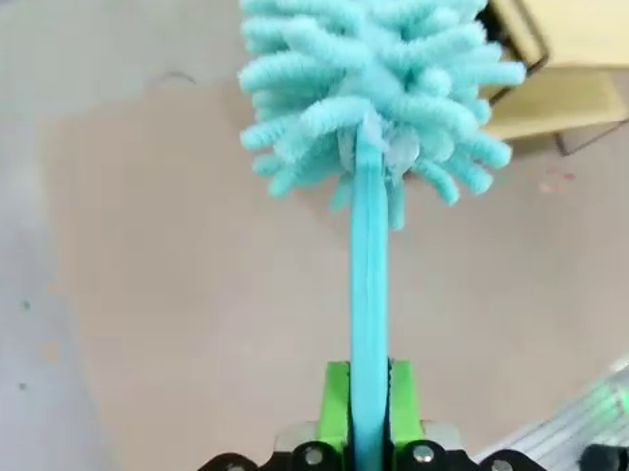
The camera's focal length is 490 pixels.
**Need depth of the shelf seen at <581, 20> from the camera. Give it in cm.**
The depth is 37.5 cm.

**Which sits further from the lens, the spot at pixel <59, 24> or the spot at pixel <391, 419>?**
The farther one is the spot at pixel <59, 24>.

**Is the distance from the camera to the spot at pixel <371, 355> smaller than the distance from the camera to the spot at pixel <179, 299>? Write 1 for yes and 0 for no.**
1

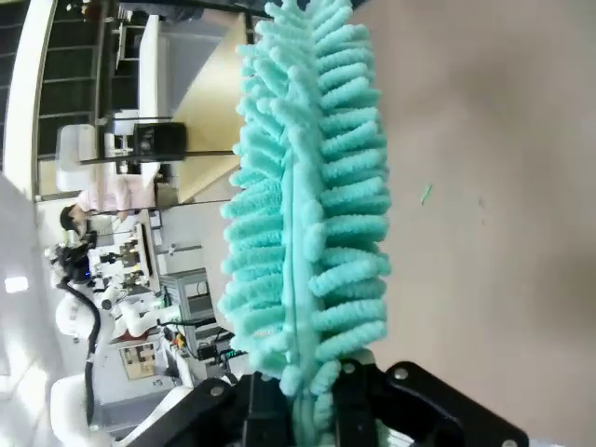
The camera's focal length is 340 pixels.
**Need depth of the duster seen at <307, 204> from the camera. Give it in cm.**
The depth is 12.0 cm.

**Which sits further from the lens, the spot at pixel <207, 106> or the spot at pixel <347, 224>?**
The farther one is the spot at pixel <207, 106>.

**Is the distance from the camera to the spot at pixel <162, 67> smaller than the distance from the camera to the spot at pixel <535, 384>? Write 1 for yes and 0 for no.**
0

